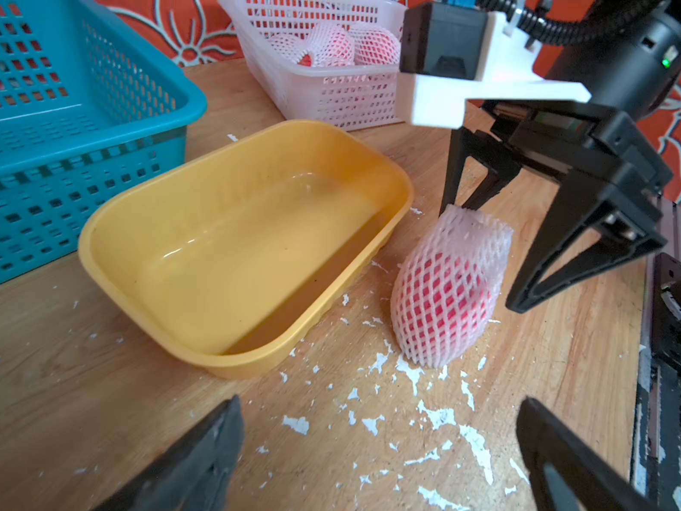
forward distance from fingertips along the tool axis to the yellow tub at x=230, y=250: 17.8 cm
side offset from the jaws to the yellow tub at x=230, y=250: 14.0 cm to the left
